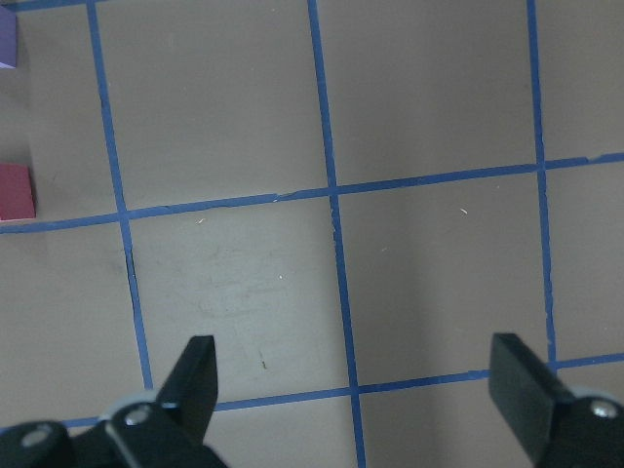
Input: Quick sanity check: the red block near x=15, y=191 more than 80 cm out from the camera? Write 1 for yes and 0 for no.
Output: 0
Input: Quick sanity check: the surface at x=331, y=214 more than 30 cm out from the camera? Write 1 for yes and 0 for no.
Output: 1
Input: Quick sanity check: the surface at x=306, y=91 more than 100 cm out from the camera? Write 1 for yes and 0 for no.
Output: 0
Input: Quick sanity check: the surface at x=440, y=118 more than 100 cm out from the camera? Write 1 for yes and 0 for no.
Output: 0
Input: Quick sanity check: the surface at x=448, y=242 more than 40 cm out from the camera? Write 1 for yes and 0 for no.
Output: 1
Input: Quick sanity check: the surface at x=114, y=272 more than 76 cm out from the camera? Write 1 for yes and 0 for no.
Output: 0
